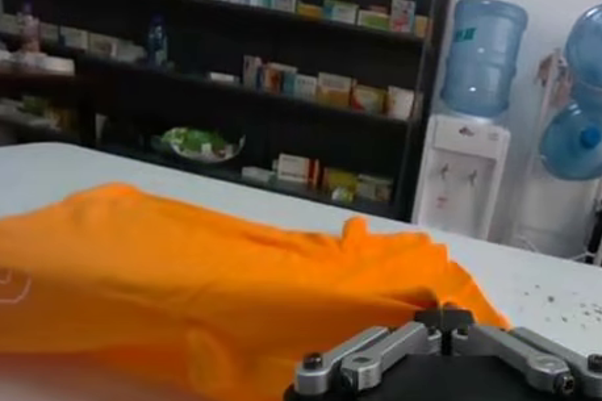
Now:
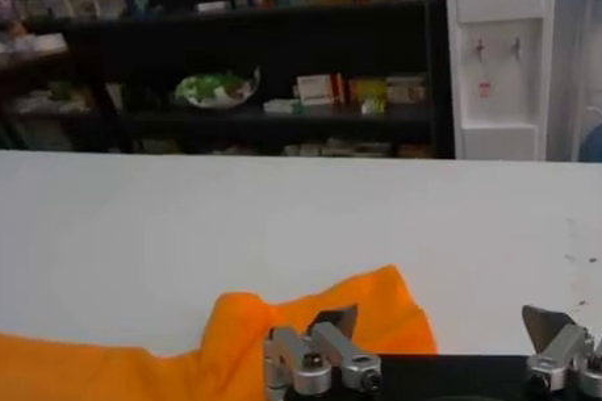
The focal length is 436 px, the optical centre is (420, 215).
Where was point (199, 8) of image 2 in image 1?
[210, 76]
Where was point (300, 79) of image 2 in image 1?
[282, 156]
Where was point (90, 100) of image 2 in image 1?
[64, 121]
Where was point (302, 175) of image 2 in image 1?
[335, 216]
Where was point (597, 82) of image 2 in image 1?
[528, 220]
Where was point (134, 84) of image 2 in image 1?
[118, 120]
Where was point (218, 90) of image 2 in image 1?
[205, 145]
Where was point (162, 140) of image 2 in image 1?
hidden
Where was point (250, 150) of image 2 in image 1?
hidden
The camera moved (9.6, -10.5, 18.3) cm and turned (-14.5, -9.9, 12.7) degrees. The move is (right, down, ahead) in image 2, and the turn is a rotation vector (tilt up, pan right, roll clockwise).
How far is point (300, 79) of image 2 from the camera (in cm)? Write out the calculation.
In image 1: (282, 156)
Lens distortion: small
With the camera's turn undone = (282, 156) rotated by (14.5, 9.9, -12.7) degrees = (334, 68)
Disparity in x = 334 - 300 = 34 px
Pixels from centre = 334 - 420 = -86 px
Depth = (focal length * move right - pixels from centre * move ahead) / disparity = (436 * 9.6 - (-86) * 18.3) / 34 = (4185.6 - (-1573.8)) / 34 = 5759.4 / 34 = 169.4 cm
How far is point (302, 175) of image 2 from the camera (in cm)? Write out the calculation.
In image 1: (335, 216)
Lens distortion: small
With the camera's turn undone = (335, 216) rotated by (14.5, 9.9, -12.7) degrees = (400, 116)
Disparity in x = 400 - 302 = 98 px
Pixels from centre = 400 - 420 = -20 px
Depth = (focal length * move right - pixels from centre * move ahead) / disparity = (436 * 9.6 - (-20) * 18.3) / 98 = (4185.6 - (-366)) / 98 = 4551.6 / 98 = 46.4 cm
